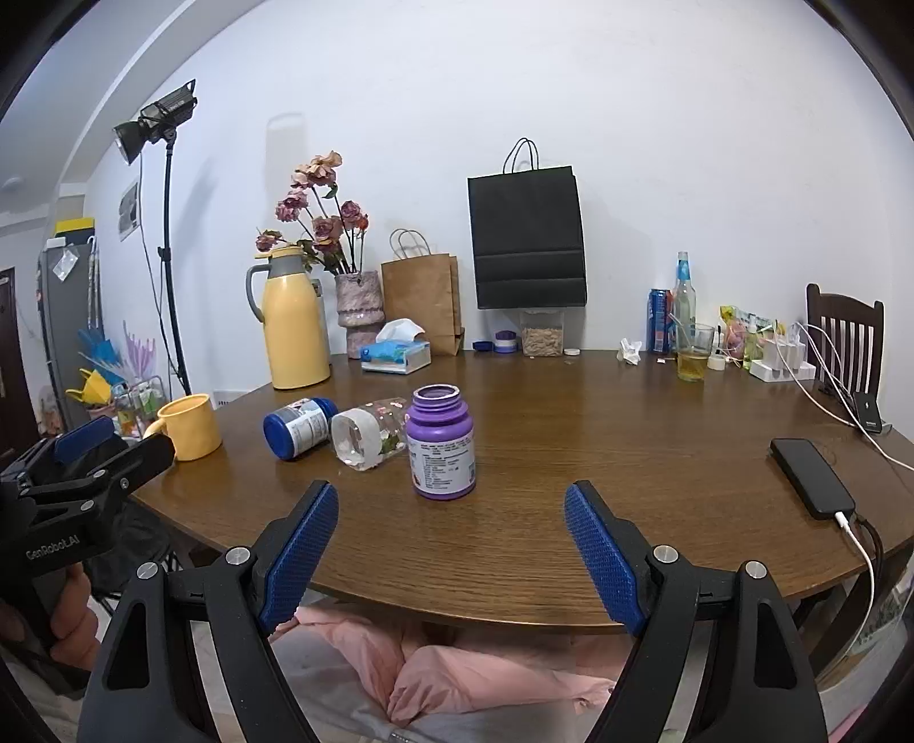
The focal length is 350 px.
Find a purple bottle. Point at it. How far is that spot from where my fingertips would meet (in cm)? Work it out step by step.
Where the fingertips would meet: at (454, 483), depth ≈ 12.9 cm
Purple bottle: at (441, 443), depth ≈ 29.7 cm
Ahead = object depth - fingertip depth = 29.7 - 12.9 = 16.8 cm
Right of the fingertips ≈ -1.0 cm
Down from the fingertips ≈ 1.2 cm
Distance = sqrt(ahead^2 + right^2 + down^2) = sqrt(16.8^2 + (-1.0)^2 + 1.2^2) = 16.9 cm
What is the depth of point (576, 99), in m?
0.642
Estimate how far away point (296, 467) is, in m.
0.387
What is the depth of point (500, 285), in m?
0.762
